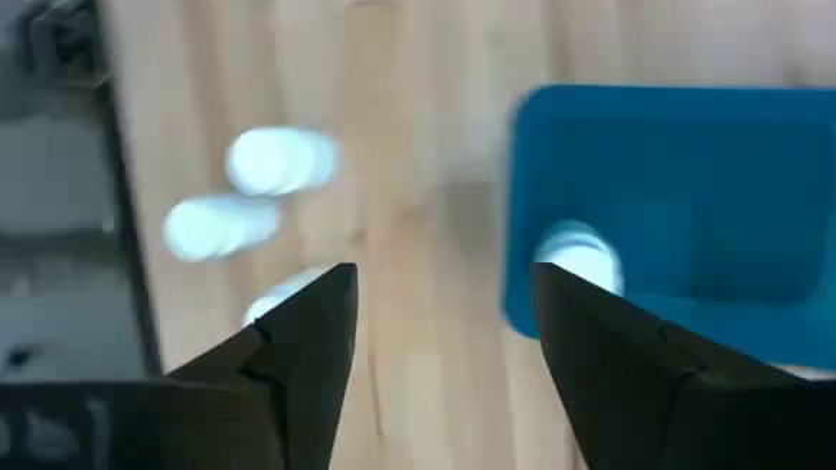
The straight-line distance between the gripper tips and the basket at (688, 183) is 22.4 cm.
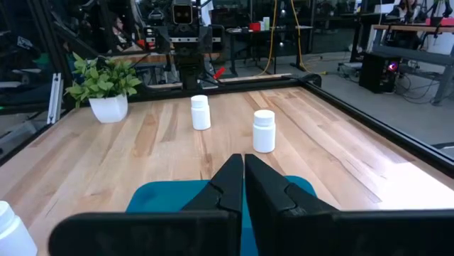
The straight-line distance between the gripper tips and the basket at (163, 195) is 17.3 cm.
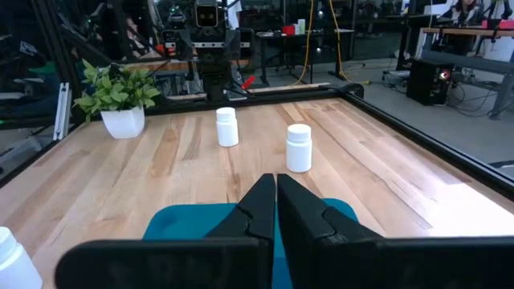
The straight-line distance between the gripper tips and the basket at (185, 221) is 17.3 cm.
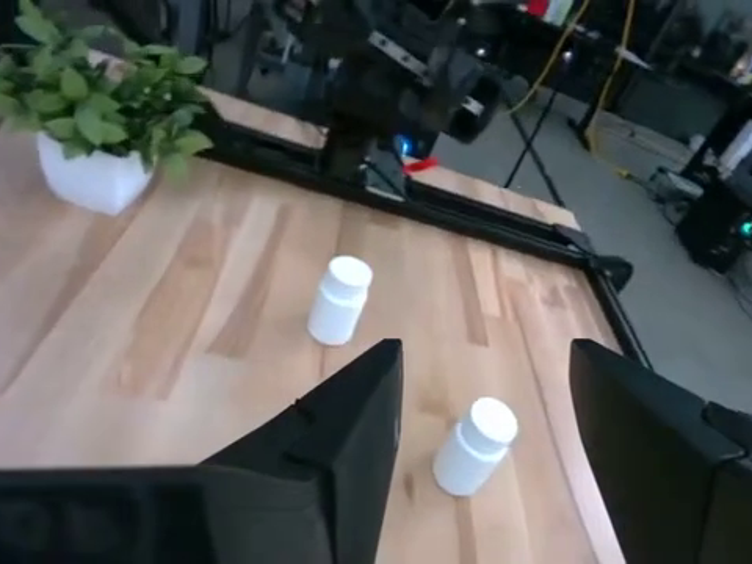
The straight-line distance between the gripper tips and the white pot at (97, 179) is 44.7 cm.
